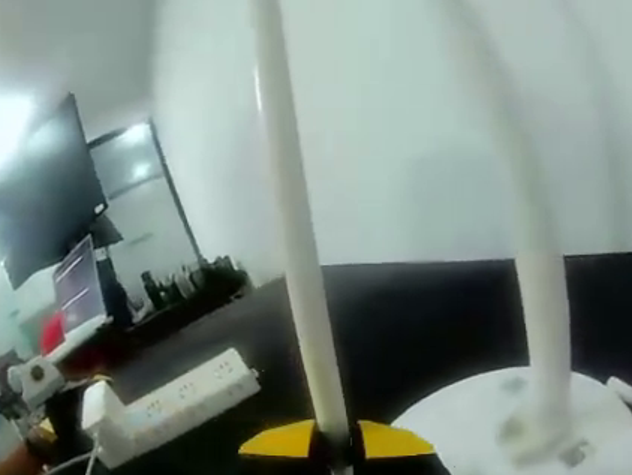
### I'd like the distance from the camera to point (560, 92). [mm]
288 mm

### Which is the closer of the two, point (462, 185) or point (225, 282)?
point (462, 185)

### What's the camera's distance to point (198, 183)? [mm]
1882 mm

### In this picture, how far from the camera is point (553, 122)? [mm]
315 mm

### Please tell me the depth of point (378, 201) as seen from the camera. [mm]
682 mm

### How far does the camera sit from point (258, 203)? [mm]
1171 mm

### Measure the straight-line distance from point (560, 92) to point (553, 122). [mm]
45 mm

